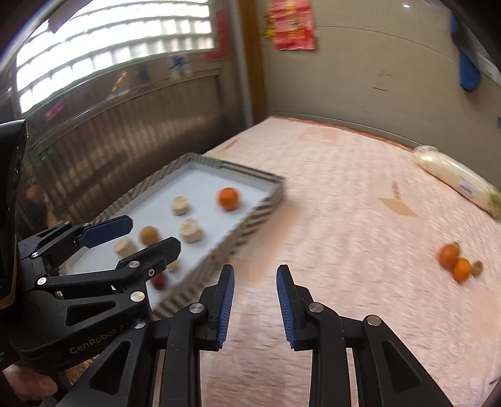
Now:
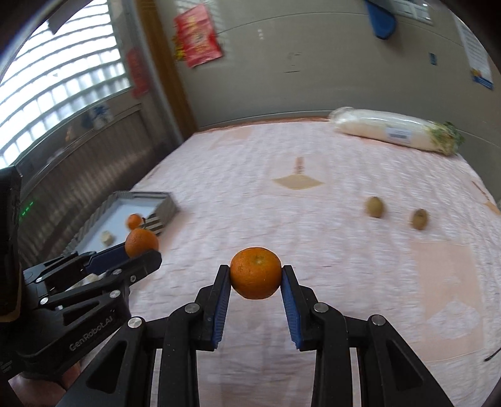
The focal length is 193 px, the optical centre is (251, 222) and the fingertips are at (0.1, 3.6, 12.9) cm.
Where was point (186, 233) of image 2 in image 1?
[301, 228]
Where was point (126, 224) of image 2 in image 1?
[217, 198]
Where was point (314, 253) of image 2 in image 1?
[419, 278]
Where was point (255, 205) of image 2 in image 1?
[369, 219]
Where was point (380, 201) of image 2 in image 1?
[458, 246]
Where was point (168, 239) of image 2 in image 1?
[279, 231]
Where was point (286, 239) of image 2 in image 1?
[398, 261]
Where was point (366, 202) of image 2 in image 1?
[447, 244]
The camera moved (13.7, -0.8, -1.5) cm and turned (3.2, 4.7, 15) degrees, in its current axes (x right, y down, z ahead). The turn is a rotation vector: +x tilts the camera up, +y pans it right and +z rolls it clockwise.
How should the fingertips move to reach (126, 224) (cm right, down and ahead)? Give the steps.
Match in image 1: (217, 198)
Lens distortion: too large to triangulate
Depth by eye ≈ 27.4 cm
Right of the camera ≈ -20.9 cm
Down from the camera ≈ 0.4 cm
Offset = (right, down, depth) − fingertips = (-20.9, 0.4, 27.4) − (0.1, 3.6, 12.9) = (-21.0, -3.2, 14.5) cm
Would the fingertips close on that exact spot? no
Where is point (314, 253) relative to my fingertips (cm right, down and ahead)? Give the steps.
Match in image 1: (419, 278)
Lens distortion: too large to triangulate
Depth by eye ≈ 19.0 cm
Right of the camera ≈ 6.4 cm
Down from the camera ≈ 3.2 cm
Offset = (right, down, depth) − fingertips = (6.4, 3.2, 19.0) − (0.1, 3.6, 12.9) = (6.3, -0.4, 6.1) cm
Would the fingertips close on that exact spot? no
